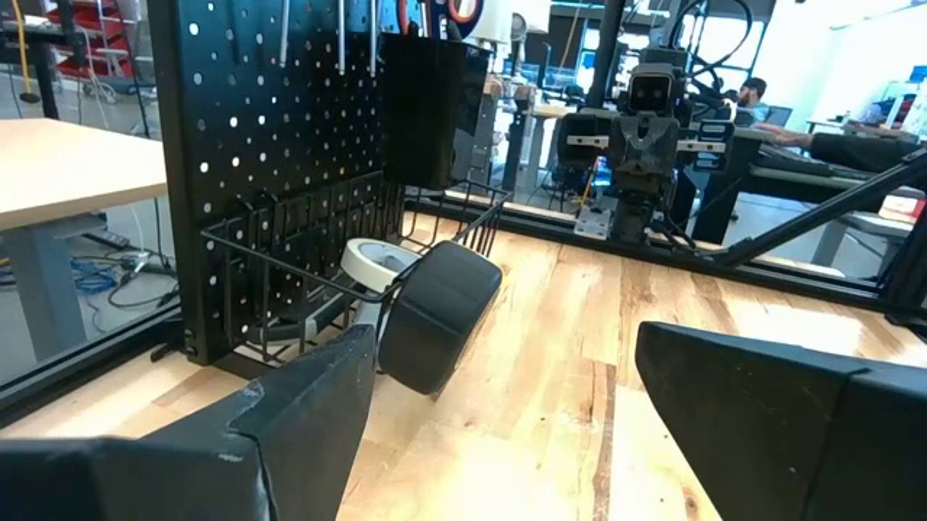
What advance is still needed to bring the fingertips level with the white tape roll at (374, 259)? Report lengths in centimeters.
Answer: Close to 29.8 cm.
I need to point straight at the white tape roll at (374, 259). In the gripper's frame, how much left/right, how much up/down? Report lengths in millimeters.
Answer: The in-plane displacement from the gripper axis to the white tape roll at (374, 259) amounts to 94 mm to the left and 83 mm down.
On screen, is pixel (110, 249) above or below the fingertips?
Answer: In the 2D image, pixel (110, 249) is above the fingertips.
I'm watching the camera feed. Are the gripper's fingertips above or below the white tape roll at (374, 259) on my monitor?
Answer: The gripper's fingertips appear below the white tape roll at (374, 259) in the image.
